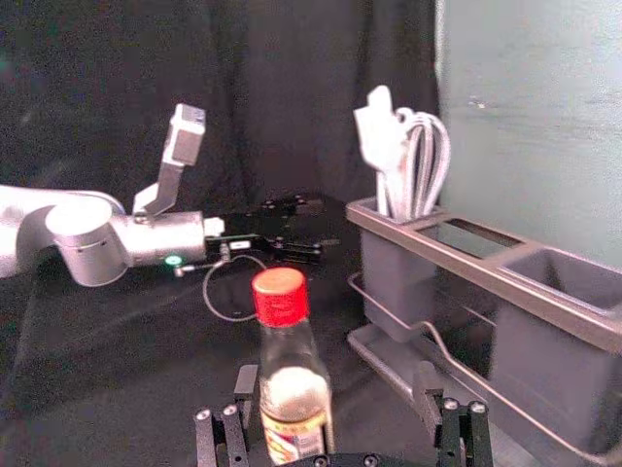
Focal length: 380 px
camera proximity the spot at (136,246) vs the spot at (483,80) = spot at (136,246)
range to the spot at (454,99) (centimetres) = 87.6
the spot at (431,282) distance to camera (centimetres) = 34.3
